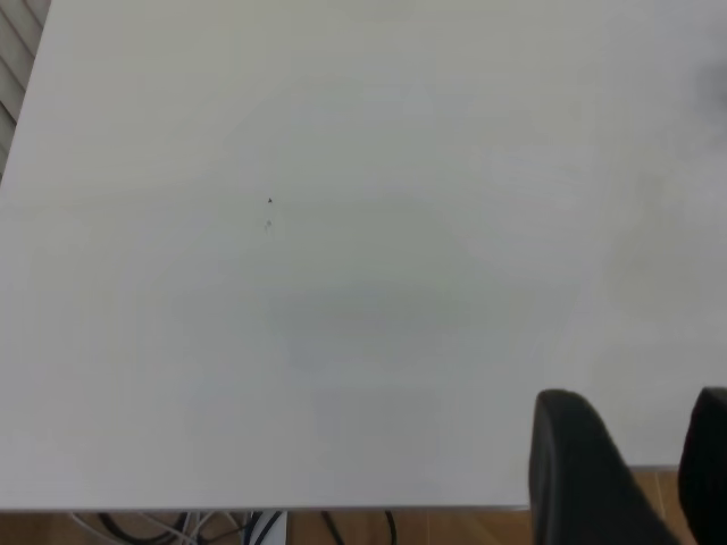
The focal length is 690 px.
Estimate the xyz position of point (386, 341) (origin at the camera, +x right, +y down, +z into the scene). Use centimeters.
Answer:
(1.1, 4.4, 50.4)

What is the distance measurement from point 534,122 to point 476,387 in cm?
23.9

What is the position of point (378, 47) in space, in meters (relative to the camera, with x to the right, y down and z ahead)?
(0.007, -0.210, 0.626)

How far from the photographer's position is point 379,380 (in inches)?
19.35

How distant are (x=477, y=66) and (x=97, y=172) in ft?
1.10

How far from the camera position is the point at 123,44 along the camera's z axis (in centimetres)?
63.3

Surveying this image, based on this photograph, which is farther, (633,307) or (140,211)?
(140,211)

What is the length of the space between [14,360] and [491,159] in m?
0.39

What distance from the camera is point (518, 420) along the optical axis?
47.7 cm

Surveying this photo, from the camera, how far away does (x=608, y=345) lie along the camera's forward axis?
1.636ft

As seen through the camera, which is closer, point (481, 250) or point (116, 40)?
point (481, 250)

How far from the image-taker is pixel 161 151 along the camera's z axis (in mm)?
581

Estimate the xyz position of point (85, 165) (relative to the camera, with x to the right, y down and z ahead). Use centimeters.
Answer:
(-23.5, -9.5, 57.7)

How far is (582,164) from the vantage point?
0.57 metres

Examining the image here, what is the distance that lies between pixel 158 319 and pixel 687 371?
0.38 metres

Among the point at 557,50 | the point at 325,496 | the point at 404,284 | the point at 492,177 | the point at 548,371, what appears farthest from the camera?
the point at 557,50

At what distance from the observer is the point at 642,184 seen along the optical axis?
0.56 m

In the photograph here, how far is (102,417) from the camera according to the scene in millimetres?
485

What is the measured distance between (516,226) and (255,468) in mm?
265

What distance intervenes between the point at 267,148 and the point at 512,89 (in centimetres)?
21.6

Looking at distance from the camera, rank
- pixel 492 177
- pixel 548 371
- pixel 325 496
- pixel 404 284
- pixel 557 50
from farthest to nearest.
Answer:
pixel 557 50
pixel 492 177
pixel 404 284
pixel 548 371
pixel 325 496

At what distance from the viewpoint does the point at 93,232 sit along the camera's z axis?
1.802 feet

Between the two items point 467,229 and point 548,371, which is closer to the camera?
point 548,371
